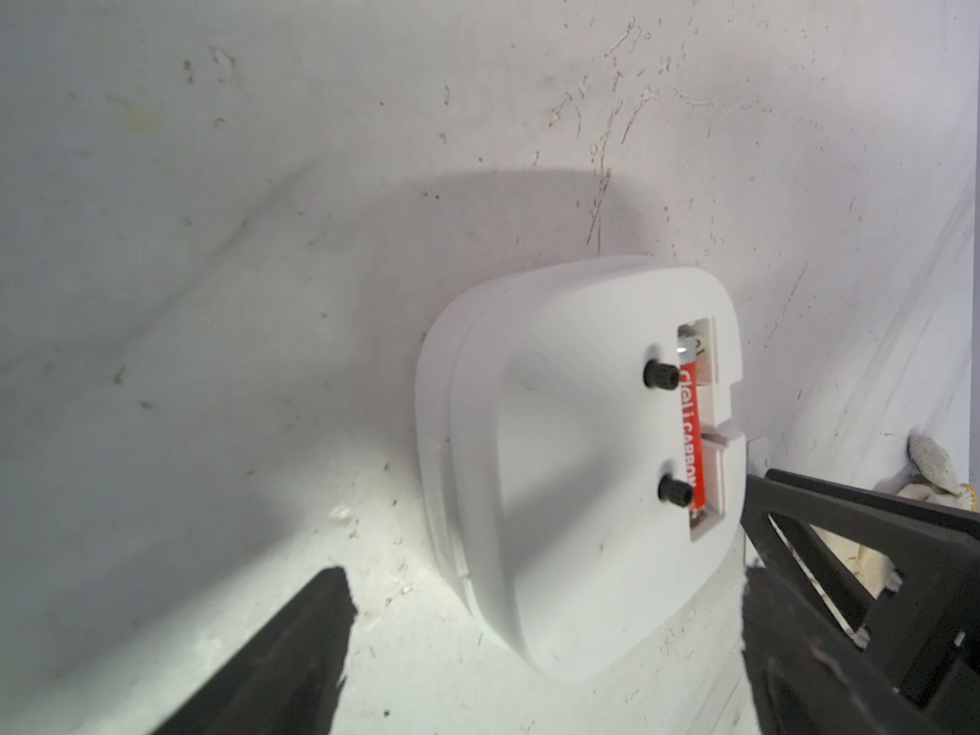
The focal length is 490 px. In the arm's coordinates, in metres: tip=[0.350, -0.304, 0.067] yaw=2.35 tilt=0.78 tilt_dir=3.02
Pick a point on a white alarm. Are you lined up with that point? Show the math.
White alarm: pixel (545, 494)
Where the gripper would land, going straight down: (531, 580)
Offset right in the image ≈ 0.003 m
Offset up in the image ≈ 0.016 m
Image right, in the arm's axes = (cos(yaw), sin(yaw)) = (cos(2.35), sin(2.35)) = (-0.703, 0.711)
Image up, in the arm's axes = (-sin(yaw), cos(yaw)) = (-0.711, -0.703)
Move = offset right × image right + offset up × image up = 0.003 × (-0.703, 0.711) + 0.016 × (-0.711, -0.703) = (-0.013, -0.009) m
Target = tip + move = (0.350, -0.304) + (-0.013, -0.009) = (0.337, -0.313) m
Length of the move = √((-0.013)² + (-0.009)²) = 0.016 m
Lined up (within 0.02 m)? 0.016 < 0.02, so yes
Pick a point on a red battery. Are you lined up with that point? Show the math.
Red battery: pixel (689, 435)
Where the gripper would land, going straight down: (531, 580)
Offset right in the image ≈ 0.056 m
Offset up in the image ≈ 0.019 m
Image right, in the arm's axes = (cos(yaw), sin(yaw)) = (cos(2.35), sin(2.35)) = (-0.703, 0.711)
Image up, in the arm's axes = (-sin(yaw), cos(yaw)) = (-0.711, -0.703)
Move = offset right × image right + offset up × image up = 0.056 × (-0.703, 0.711) + 0.019 × (-0.711, -0.703) = (-0.053, 0.026) m
Target = tip + move = (0.350, -0.304) + (-0.053, 0.026) = (0.297, -0.278) m
Length of the move = √((-0.053)² + 0.026²) = 0.059 m
Lined up (within 0.02 m)? 0.059 ≥ 0.02, so no
